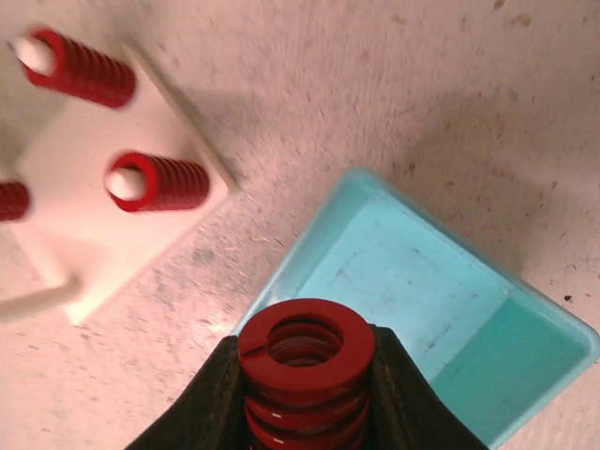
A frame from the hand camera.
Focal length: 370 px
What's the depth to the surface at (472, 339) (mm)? Roughly 194 millimeters.
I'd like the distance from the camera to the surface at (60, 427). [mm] Roughly 284 millimeters.
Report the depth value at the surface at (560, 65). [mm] Roughly 177 millimeters.
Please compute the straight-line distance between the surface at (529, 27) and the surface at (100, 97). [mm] Roughly 234 millimeters.
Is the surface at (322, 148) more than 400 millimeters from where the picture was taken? No.
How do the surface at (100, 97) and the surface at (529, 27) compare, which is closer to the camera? The surface at (529, 27).
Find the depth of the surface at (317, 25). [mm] Roughly 206 millimeters.
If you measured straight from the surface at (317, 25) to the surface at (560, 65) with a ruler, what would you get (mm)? Roughly 126 millimeters.
